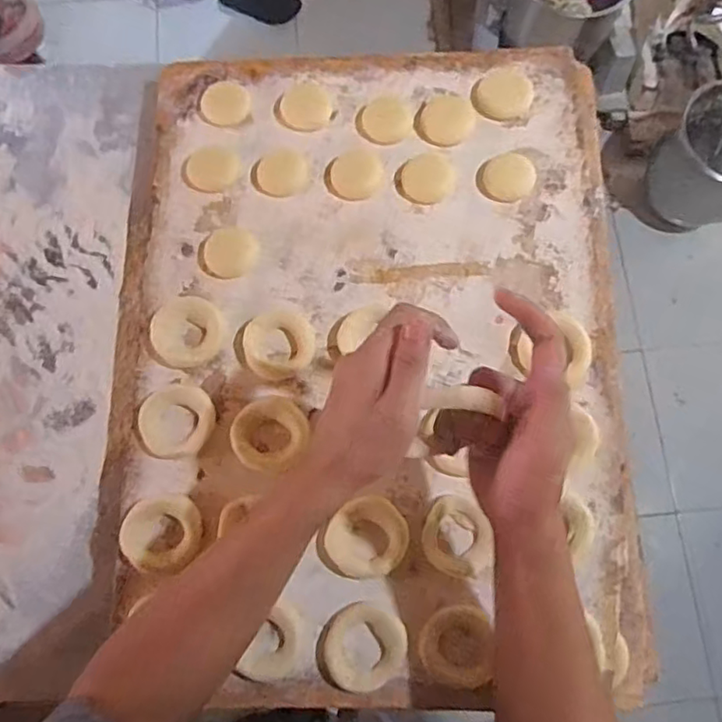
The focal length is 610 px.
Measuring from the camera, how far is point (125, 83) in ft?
2.18

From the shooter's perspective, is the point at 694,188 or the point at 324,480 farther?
the point at 694,188

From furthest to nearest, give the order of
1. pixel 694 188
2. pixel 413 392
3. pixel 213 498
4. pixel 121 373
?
pixel 694 188
pixel 121 373
pixel 213 498
pixel 413 392

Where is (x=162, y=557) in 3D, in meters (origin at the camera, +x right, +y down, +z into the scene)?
(-0.162, 0.160, 0.494)

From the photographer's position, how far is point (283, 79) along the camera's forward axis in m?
0.63

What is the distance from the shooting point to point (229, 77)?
633 mm

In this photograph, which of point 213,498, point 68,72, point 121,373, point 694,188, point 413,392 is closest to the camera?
point 413,392

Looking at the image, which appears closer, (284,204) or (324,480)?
(324,480)

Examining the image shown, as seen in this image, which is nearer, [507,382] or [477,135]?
[507,382]

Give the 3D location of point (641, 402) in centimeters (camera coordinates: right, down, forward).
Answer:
(71.1, 10.5, 155.6)

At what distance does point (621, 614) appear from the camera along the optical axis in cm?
49.3

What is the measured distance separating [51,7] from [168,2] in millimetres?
317

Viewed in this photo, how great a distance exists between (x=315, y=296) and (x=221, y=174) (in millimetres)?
156

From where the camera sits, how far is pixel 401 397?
0.38 m

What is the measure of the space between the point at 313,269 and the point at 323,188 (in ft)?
0.27

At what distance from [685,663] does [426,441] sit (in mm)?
1396

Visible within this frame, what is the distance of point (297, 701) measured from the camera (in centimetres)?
47.2

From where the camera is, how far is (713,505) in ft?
4.76

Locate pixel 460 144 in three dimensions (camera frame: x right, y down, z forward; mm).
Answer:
(97, -210, 604)

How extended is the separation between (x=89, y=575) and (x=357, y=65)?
0.56 metres

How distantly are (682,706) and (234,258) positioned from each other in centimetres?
150.5

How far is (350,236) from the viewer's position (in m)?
0.58

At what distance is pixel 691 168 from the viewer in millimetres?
1536
